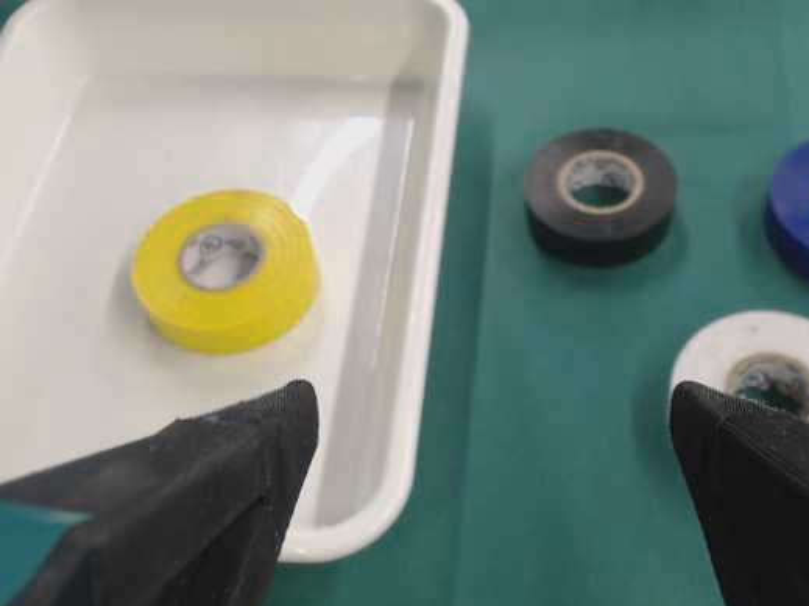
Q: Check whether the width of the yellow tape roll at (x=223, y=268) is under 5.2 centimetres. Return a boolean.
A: False
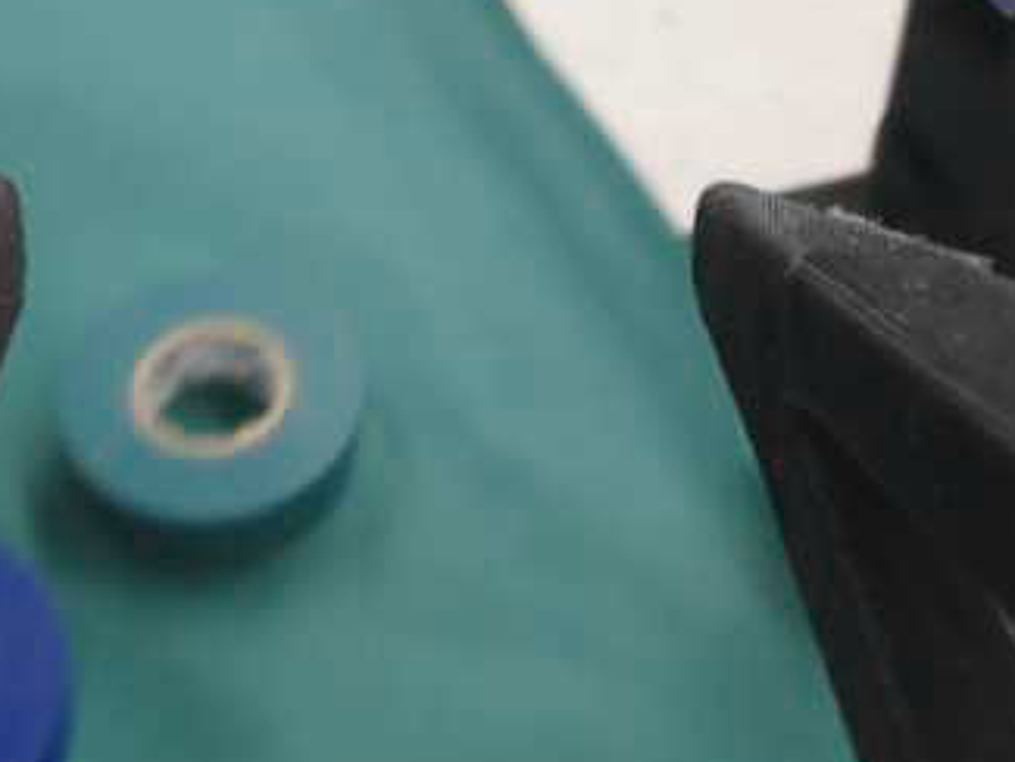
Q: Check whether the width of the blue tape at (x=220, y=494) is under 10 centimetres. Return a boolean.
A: True
